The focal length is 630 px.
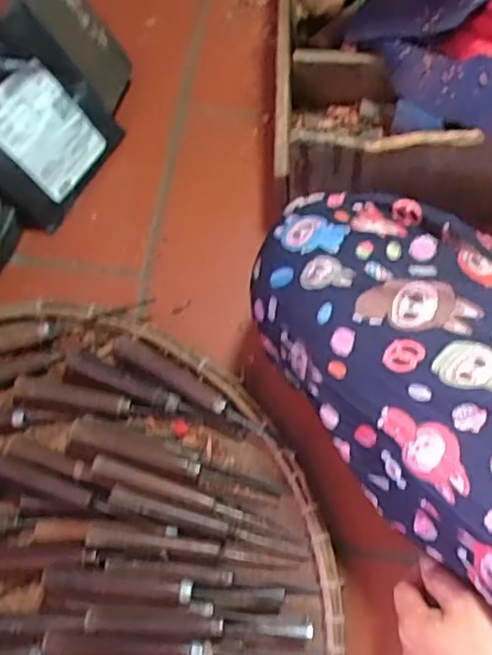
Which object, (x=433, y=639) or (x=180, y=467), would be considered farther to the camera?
(x=180, y=467)

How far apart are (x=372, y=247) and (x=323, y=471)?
0.200 meters

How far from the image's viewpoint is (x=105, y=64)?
614 millimetres

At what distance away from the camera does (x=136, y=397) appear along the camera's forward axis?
0.538 meters

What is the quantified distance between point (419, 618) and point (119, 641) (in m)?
0.221

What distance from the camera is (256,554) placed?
0.492m

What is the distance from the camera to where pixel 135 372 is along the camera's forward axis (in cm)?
54.0

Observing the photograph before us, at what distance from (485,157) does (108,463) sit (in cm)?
38.1

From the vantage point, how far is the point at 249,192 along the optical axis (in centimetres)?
61.1

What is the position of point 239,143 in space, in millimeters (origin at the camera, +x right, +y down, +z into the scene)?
(-6, -175, 625)

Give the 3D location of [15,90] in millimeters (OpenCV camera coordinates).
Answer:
(-197, -201, 567)

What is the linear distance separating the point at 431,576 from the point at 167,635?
0.198 metres

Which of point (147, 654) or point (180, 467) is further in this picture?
point (180, 467)

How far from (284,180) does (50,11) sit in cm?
24.1

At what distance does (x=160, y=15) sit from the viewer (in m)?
0.919

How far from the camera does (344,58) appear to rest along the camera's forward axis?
53.8cm

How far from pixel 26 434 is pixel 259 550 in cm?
22.6

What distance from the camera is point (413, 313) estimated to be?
38.6 centimetres

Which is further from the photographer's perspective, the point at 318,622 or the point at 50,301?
the point at 50,301

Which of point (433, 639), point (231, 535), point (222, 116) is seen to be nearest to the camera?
point (433, 639)

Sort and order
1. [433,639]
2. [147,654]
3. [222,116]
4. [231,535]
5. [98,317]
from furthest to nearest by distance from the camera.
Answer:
[222,116]
[98,317]
[231,535]
[147,654]
[433,639]

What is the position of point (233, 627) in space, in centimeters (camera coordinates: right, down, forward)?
(-1.0, 23.0, 46.2)

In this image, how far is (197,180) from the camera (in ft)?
2.037
